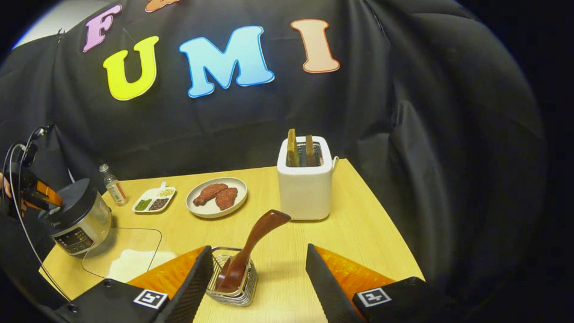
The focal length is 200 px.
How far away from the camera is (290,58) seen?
2.306ft

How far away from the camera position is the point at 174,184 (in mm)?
701

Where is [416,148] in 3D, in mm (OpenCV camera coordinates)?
(545, -68, 676)

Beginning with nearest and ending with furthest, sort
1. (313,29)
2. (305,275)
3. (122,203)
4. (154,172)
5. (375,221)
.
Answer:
1. (305,275)
2. (375,221)
3. (122,203)
4. (313,29)
5. (154,172)

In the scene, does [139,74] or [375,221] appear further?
[139,74]

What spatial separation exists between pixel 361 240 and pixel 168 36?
1.060m

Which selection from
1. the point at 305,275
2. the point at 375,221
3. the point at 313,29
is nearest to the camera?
the point at 305,275

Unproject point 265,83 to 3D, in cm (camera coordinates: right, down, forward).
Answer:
(-7.7, -35.7, 72.7)

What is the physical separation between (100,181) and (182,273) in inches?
45.58

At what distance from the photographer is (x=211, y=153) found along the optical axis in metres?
0.793

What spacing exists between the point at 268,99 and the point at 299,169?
474 mm

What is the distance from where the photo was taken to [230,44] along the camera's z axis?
24.96 inches

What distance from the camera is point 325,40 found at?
2.282 ft

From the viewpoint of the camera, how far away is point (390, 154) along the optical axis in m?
0.800

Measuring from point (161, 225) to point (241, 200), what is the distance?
0.884 ft

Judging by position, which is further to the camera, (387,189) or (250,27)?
(387,189)

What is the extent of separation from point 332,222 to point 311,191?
0.354 feet

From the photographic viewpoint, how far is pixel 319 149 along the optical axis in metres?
0.476

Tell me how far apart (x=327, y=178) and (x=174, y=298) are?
0.381 m

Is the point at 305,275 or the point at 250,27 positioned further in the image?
the point at 250,27

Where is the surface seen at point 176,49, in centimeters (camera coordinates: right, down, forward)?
(-43.7, -55.0, 58.9)

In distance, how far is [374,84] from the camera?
752mm

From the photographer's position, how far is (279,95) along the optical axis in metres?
0.756
